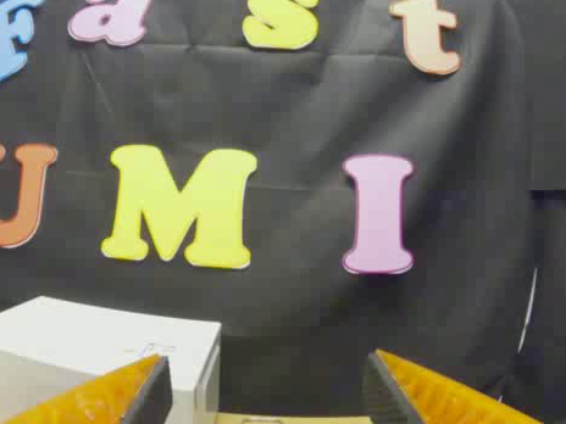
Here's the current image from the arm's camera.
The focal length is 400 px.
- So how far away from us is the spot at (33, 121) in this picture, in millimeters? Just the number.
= 797
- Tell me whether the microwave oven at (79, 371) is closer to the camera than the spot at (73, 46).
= Yes.
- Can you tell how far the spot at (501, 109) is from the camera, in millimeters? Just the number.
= 928
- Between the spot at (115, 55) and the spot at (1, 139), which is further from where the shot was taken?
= spot at (115, 55)
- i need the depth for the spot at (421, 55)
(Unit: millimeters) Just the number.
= 938
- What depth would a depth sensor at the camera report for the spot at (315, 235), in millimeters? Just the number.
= 905
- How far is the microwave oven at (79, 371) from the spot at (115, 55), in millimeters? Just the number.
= 849
